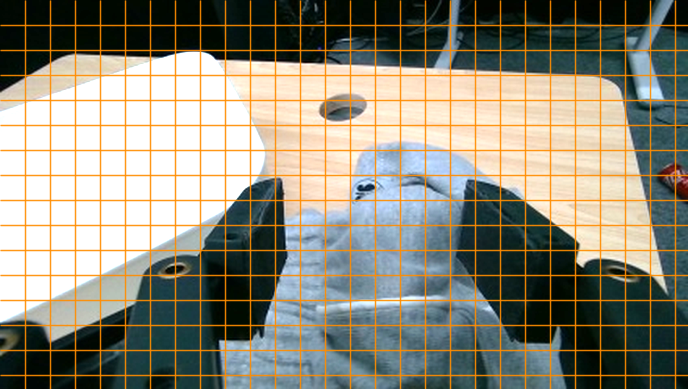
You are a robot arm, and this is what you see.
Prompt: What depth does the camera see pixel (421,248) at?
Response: 4.7 in

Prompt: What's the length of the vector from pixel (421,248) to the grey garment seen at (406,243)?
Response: 0.2 in

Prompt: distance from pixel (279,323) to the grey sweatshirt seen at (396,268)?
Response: 1.9 in

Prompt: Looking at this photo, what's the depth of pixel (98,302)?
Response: 6.1 in

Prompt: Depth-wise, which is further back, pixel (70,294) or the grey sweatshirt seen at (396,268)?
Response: pixel (70,294)

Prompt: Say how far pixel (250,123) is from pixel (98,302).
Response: 4.5 in

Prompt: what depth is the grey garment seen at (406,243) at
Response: 4.7 in

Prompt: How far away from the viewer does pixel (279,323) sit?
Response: 5.0 in

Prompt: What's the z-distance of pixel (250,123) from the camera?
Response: 7.8 in

